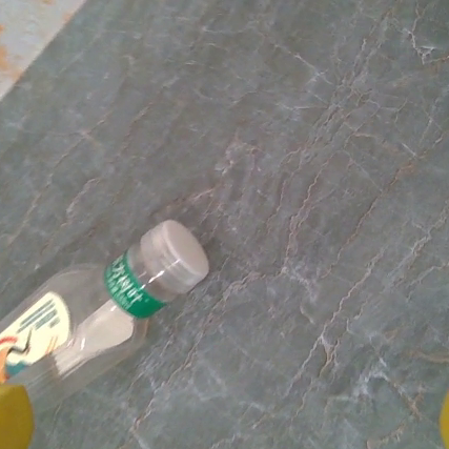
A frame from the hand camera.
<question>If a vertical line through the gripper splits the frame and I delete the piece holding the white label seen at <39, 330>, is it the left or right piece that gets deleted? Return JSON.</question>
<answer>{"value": "left"}</answer>
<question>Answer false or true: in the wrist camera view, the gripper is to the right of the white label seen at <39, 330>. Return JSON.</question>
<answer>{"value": "true"}</answer>
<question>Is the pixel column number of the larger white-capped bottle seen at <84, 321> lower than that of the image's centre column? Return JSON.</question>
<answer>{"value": "yes"}</answer>
